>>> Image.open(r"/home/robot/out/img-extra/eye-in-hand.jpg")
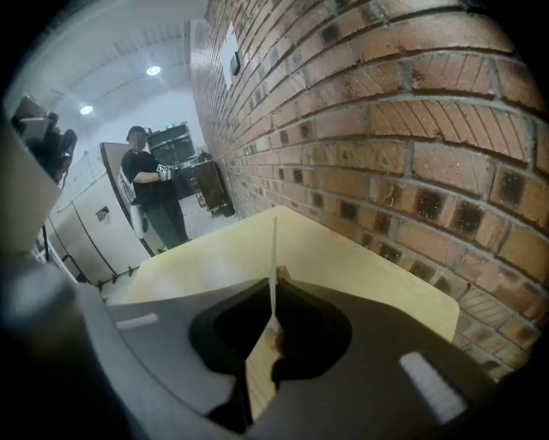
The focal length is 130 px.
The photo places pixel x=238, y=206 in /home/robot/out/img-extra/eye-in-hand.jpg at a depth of one hundred seventy-eight centimetres.
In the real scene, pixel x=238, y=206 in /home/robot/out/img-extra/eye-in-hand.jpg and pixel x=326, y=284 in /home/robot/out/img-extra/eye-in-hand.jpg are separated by one hundred seventy centimetres, point to point.
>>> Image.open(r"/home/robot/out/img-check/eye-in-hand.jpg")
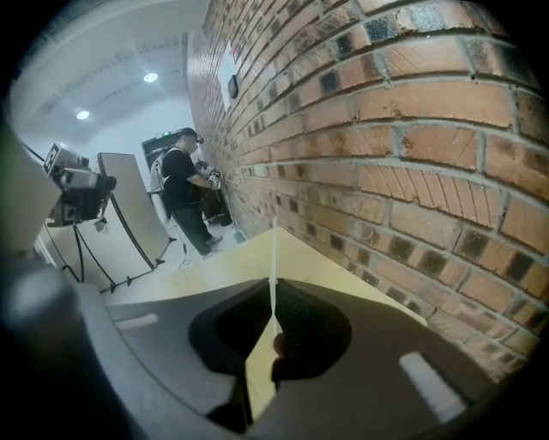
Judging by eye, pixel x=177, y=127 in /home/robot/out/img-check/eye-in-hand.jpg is three hundred ninety-nine centimetres from the camera.
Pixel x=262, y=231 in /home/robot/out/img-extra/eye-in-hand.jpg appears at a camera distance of forty-one centimetres.
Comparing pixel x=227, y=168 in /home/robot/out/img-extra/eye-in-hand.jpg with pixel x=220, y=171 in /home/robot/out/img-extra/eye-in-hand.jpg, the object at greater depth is pixel x=220, y=171 in /home/robot/out/img-extra/eye-in-hand.jpg.
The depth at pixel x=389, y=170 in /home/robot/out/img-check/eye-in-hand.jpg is sixteen centimetres.
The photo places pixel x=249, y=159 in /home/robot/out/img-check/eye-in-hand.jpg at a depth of sixty-two centimetres.
